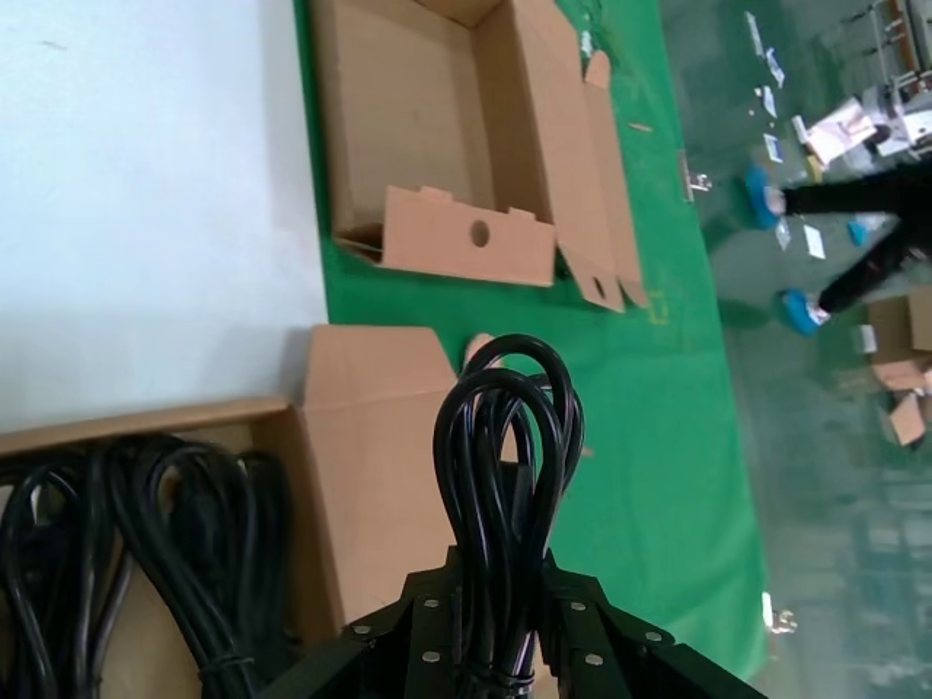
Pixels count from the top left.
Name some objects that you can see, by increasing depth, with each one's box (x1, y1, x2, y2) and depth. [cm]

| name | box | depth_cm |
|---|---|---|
| open cardboard box | [0, 326, 454, 699] | 32.7 |
| open cardboard box | [312, 0, 647, 310] | 50.3 |
| open cardboard box | [868, 287, 932, 390] | 352.4 |

